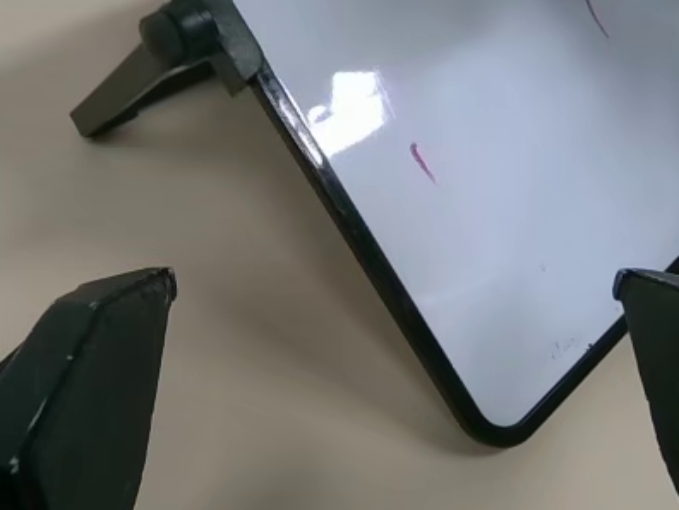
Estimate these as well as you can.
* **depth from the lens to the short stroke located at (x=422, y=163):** 0.165m
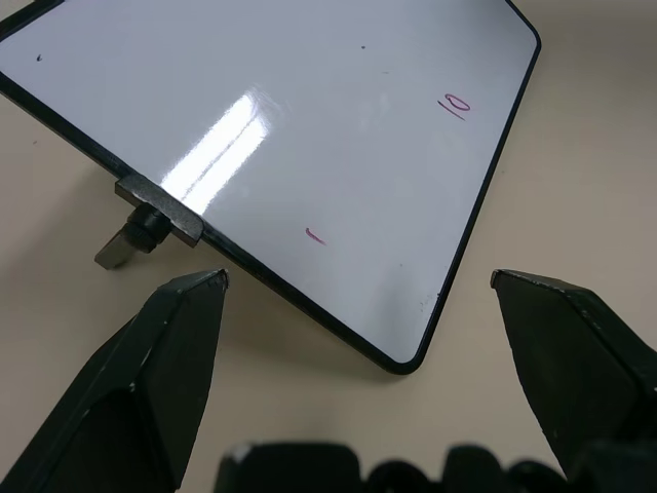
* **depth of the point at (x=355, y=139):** 0.190m
